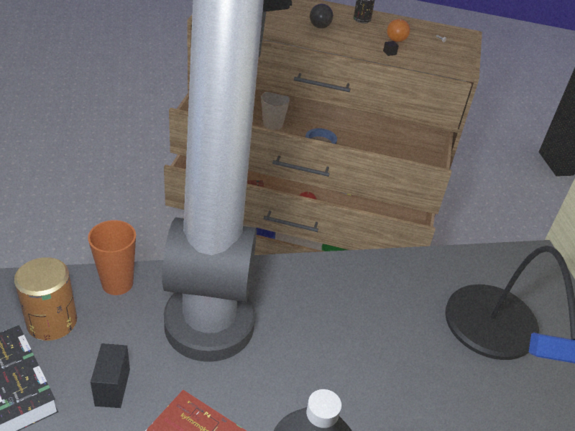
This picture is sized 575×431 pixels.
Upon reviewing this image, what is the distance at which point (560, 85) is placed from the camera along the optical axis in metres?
3.456

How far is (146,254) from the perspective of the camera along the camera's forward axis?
2293 millimetres

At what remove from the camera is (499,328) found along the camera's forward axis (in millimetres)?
1072

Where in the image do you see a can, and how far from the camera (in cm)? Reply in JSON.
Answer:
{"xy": [46, 298], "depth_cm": 93.2}

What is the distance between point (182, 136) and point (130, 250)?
0.898 m

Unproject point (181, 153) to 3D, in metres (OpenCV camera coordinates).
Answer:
(-0.304, -0.178, 1.910)

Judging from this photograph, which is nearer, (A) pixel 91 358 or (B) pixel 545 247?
(B) pixel 545 247

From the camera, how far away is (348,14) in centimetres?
197.1

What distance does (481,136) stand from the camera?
303.6 cm

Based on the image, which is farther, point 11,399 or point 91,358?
point 91,358

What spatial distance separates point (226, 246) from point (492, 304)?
489mm

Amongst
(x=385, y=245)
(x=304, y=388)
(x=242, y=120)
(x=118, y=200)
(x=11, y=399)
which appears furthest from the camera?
(x=118, y=200)

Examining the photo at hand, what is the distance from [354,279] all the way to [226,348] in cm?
27.9

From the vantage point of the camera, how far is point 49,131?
276.3 cm

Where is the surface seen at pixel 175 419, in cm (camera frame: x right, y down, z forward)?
(-15.3, 27.6, 90.3)

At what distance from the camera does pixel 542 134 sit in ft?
10.146

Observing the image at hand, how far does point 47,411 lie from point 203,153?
1.358 feet

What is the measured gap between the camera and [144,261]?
113.3 centimetres
